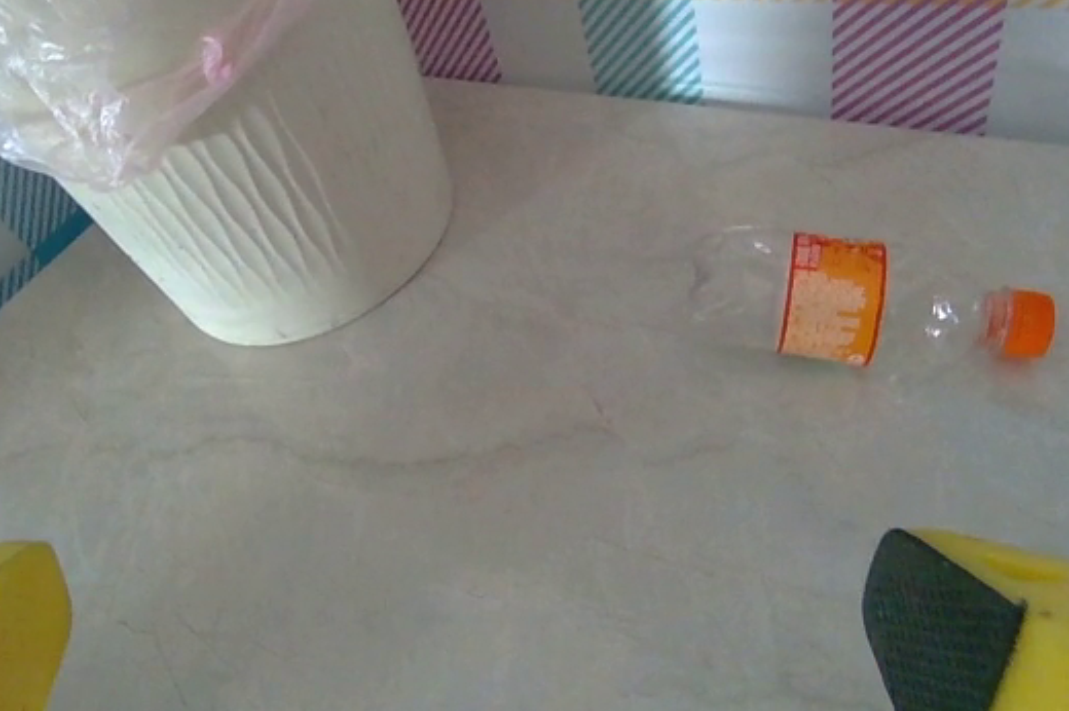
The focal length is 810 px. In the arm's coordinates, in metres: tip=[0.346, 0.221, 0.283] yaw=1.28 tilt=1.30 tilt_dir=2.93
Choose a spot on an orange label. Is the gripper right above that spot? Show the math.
Orange label: at (839, 276)
Going straight down, the gripper lands: below the picture
Error right in the picture: about 0.122 m
Error up in the picture: about 0.226 m
Picture right, in the arm's axes = (cos(yaw), sin(yaw)) = (cos(1.28), sin(1.28)) = (0.287, 0.958)
Picture up, in the arm's axes = (-sin(yaw), cos(yaw)) = (-0.958, 0.287)
Move = error right * picture right + error up * picture up = 0.122 * (0.287, 0.958) + 0.226 * (-0.958, 0.287) = (-0.181, 0.182) m
New position = tip + move = (0.346, 0.221) + (-0.181, 0.182) = (0.165, 0.403) m
Distance to move = sqrt((-0.181)^2 + 0.182^2) = 0.257 m
Lined up (within 0.02 m)? 0.257 >= 0.02, so no
